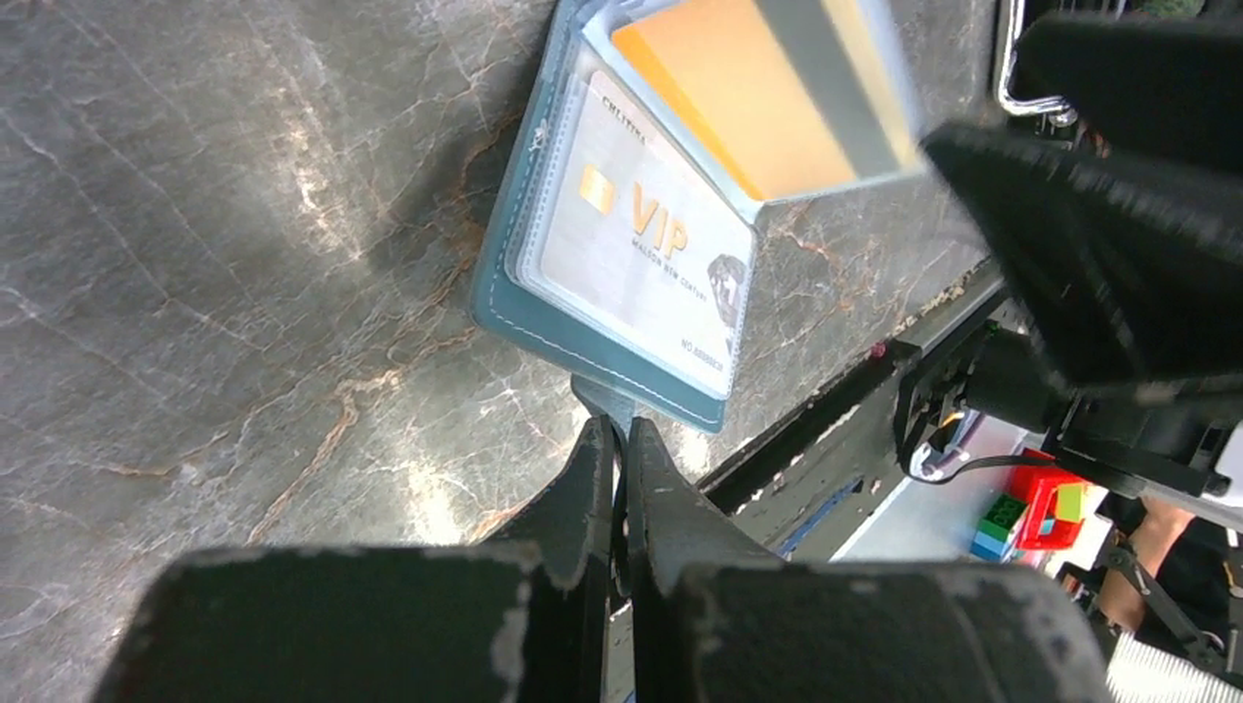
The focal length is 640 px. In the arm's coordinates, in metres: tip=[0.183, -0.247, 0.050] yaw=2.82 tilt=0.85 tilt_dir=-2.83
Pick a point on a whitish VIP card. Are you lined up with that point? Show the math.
Whitish VIP card: at (641, 262)
Spot straight below the gripper: (516, 372)
Offset right in the image: about 0.024 m
Offset up in the image: about 0.032 m
Image right, in the arm's axes = (cos(yaw), sin(yaw)) = (cos(2.82), sin(2.82)) = (-0.949, 0.316)
Image up, in the arm's axes = (-sin(yaw), cos(yaw)) = (-0.316, -0.949)
Move = offset right * image right + offset up * image up = 0.024 * (-0.949, 0.316) + 0.032 * (-0.316, -0.949) = (-0.033, -0.023) m
Goal = tip + move = (0.183, -0.247) + (-0.033, -0.023) = (0.150, -0.270) m
Distance to move = sqrt((-0.033)^2 + (-0.023)^2) = 0.040 m
Lined up (within 0.02 m)? 0.040 >= 0.02, so no
